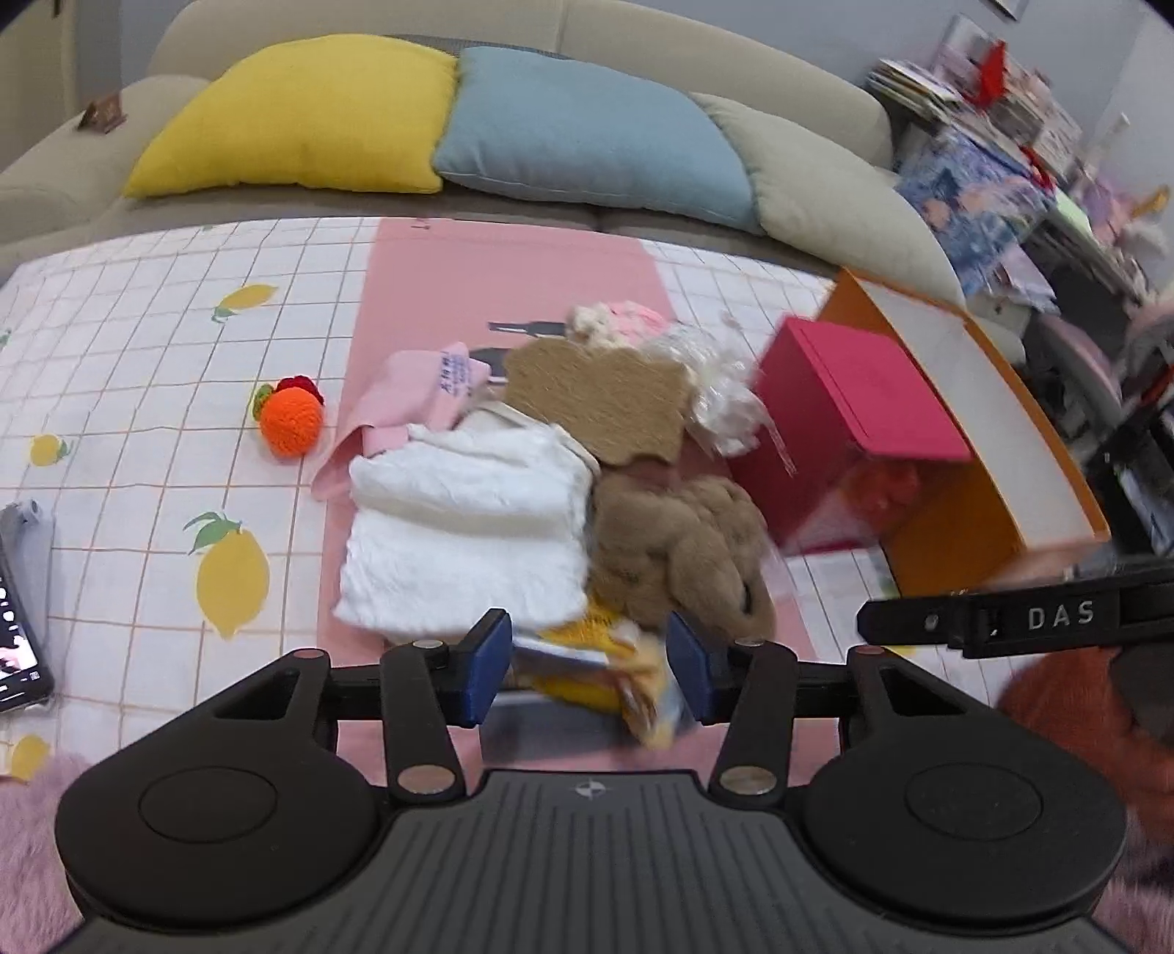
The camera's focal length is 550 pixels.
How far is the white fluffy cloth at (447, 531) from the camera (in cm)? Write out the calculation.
Physical size ≈ 11.6 cm
Endpoints: (351, 532), (583, 531)
Apparent size = √((583 − 351)² + (532 − 531)²) = 232 px
Distance from the camera = focal length × physical size ÷ apparent size = 550 × 11.6 ÷ 232 = 27.5 cm
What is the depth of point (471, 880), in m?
0.044
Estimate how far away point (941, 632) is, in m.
0.145
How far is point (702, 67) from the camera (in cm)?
99.0
